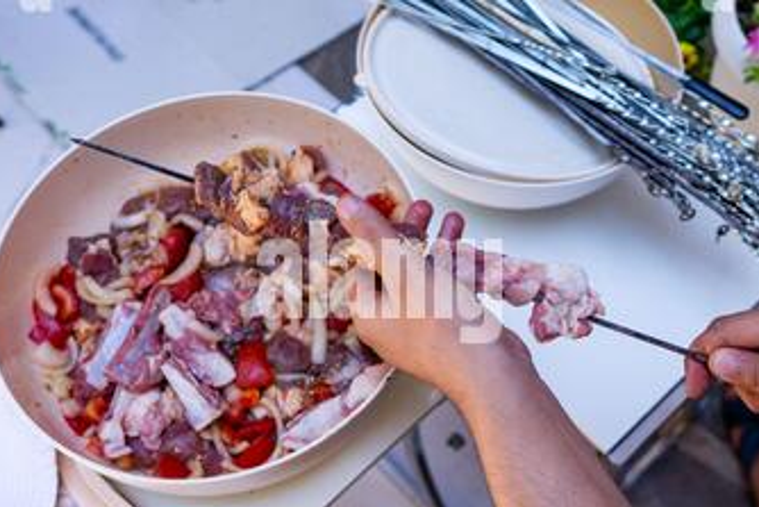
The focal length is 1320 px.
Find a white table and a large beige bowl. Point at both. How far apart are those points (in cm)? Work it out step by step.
White table: pixel (578, 373), depth: about 104.1 cm
Large beige bowl: pixel (101, 198), depth: about 109.5 cm
Offset across the image: about 41.2 cm
Depth offset = 109.5 - 104.1 = 5.4 cm
Distance = sqrt(offset across the image^2 + depth offset^2) = sqrt(41.2^2 + 5.4^2) = 41.6 cm
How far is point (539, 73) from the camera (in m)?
1.035
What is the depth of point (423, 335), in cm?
91.9
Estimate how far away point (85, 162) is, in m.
1.069
